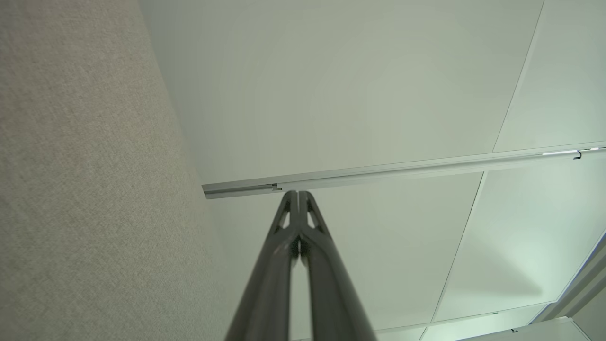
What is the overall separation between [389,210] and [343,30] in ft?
1.89

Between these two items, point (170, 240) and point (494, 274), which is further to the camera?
point (494, 274)

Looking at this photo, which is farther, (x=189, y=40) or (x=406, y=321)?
(x=406, y=321)

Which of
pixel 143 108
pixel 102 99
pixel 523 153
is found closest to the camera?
pixel 102 99

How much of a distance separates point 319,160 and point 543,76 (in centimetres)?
63.0

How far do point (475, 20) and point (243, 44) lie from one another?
525mm

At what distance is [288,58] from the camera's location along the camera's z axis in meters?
0.54

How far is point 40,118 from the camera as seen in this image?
140mm

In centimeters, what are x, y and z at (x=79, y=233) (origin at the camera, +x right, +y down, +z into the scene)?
(-15.7, 4.8, 15.9)

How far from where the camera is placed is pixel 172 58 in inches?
21.01

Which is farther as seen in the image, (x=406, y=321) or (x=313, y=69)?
(x=406, y=321)

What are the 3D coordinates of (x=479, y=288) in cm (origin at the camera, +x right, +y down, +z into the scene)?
(80.5, 55.7, 102.0)

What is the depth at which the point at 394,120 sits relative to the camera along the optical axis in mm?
627

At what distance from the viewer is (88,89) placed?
181mm

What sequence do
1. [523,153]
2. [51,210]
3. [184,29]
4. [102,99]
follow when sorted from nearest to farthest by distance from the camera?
[51,210] < [102,99] < [184,29] < [523,153]

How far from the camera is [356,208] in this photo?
2.604ft

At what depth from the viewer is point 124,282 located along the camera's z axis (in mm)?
195

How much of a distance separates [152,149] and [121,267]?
0.407 ft

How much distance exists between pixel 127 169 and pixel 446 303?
1.36m

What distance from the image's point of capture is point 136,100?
24.2cm

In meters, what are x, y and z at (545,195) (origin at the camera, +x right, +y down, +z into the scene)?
(0.847, 0.103, 0.770)

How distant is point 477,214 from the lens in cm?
79.6

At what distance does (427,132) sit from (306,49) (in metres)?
0.40
